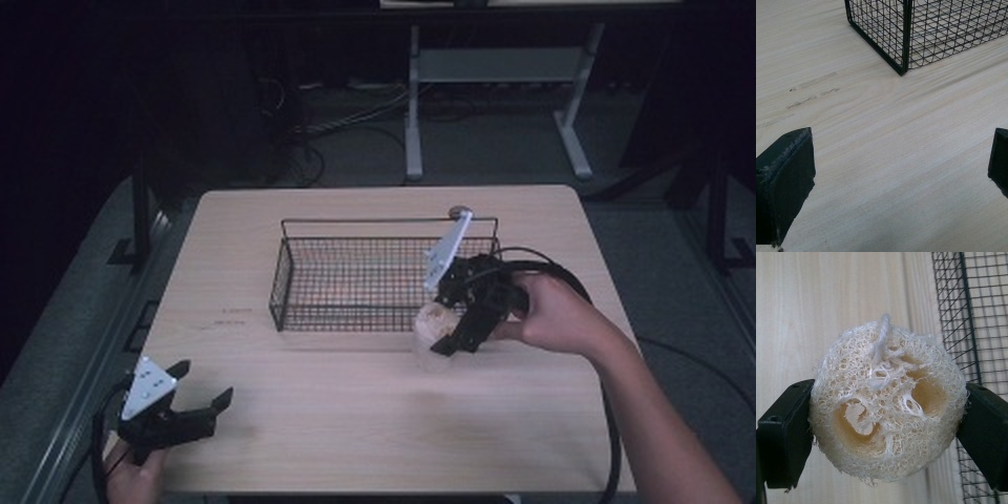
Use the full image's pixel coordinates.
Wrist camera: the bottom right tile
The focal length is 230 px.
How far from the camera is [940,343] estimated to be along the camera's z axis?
0.269 m

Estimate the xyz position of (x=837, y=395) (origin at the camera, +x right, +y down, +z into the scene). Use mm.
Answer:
(-14, 5, 70)

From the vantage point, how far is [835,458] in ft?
0.247

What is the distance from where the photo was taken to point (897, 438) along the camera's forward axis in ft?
0.241

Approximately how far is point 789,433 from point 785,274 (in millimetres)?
266

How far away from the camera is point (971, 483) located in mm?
249

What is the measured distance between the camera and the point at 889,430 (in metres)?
0.073

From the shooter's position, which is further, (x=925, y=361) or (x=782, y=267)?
(x=782, y=267)

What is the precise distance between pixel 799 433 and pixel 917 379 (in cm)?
4.1

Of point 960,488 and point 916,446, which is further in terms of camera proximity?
point 960,488

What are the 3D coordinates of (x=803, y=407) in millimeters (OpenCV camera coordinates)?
(-26, 10, 74)

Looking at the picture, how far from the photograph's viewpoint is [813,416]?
2.99 inches

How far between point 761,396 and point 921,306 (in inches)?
8.35

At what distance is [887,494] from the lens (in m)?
0.242

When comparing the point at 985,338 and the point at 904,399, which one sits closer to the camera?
the point at 904,399

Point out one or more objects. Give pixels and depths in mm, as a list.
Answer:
- loofah sponge (885, 403): 72 mm

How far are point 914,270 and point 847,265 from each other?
0.266ft

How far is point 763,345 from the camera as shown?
25.4cm
